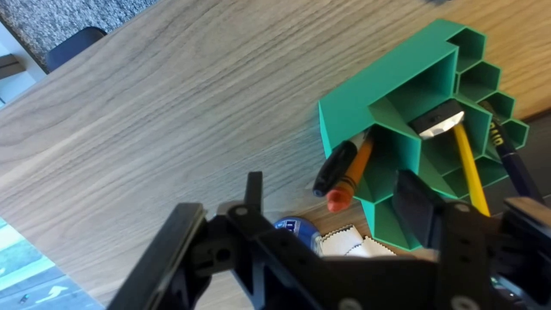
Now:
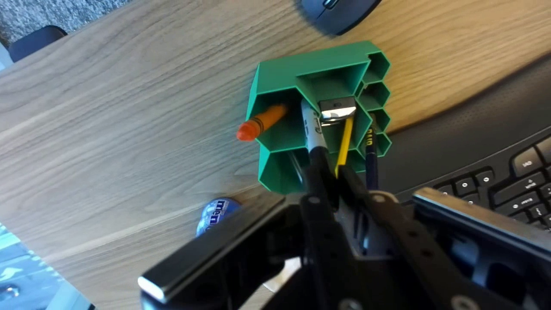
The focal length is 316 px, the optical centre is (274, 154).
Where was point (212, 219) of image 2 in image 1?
hidden
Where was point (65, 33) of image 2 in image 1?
[106, 33]
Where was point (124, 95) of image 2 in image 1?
[175, 100]
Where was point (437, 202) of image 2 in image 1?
on the gripper
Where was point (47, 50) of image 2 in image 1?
[88, 52]
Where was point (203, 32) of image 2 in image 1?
[271, 13]
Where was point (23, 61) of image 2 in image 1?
[61, 69]
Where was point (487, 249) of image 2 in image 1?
on the gripper
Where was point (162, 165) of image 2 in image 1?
[219, 181]
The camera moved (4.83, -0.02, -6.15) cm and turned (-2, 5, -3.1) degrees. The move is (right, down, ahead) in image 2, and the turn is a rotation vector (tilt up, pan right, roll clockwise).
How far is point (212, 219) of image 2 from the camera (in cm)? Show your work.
In image 1: hidden, so can't triangulate
Depth by eye: about 35.1 cm
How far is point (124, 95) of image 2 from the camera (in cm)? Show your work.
In image 1: (175, 100)
Lens distortion: small
With the camera's turn undone = (175, 100) rotated by (2, -5, 3.1) degrees = (147, 80)
Parallax in x = 147 - 124 = 23 px
Pixels from centre = 147 - 274 = -127 px
Depth = (focal length * move right - pixels from centre * move ahead) / parallax = (316 * 4.83 - (-127) * (-6.15)) / 23 = (1526.28 - 781.05) / 23 = 745.23 / 23 = 32.4 cm
